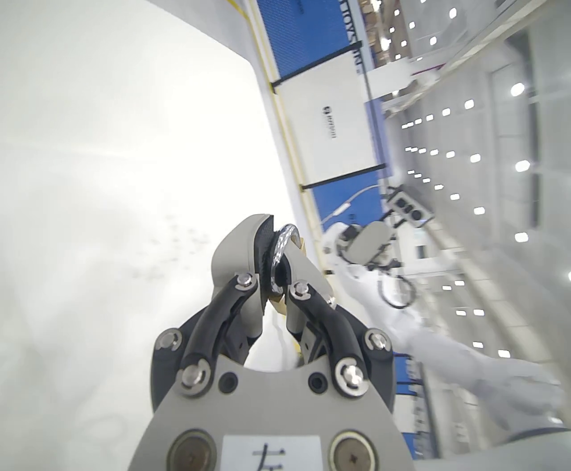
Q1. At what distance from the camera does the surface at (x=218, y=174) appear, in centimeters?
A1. 37.1 cm

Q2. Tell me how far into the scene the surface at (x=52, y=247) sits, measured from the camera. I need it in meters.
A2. 0.158 m

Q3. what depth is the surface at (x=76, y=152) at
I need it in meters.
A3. 0.180 m

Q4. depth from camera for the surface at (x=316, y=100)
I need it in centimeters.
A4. 263.6 cm

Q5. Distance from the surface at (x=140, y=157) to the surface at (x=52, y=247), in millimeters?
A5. 131 mm

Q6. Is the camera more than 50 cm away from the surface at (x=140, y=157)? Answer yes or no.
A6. no

